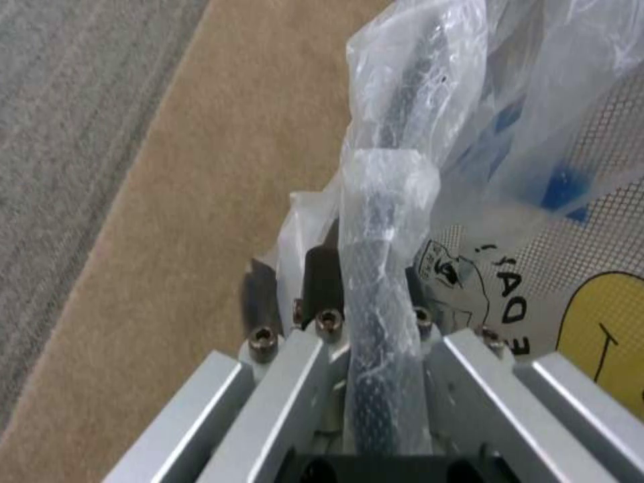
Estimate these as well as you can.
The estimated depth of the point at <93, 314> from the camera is 14.6 inches.
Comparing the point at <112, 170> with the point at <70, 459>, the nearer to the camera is the point at <70, 459>.
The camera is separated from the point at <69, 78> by 18.6 inches.
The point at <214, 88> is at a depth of 19.7 inches.
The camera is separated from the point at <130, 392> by 13.8 inches.
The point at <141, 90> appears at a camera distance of 19.2 inches.
